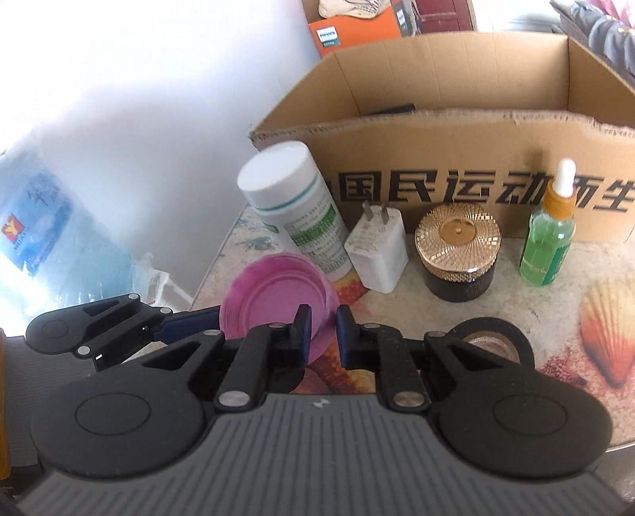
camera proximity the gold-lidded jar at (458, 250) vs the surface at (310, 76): The gold-lidded jar at (458, 250)
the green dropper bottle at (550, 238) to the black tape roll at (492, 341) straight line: 7.2 cm
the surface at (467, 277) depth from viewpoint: 16.7 cm
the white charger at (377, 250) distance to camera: 18.9 cm
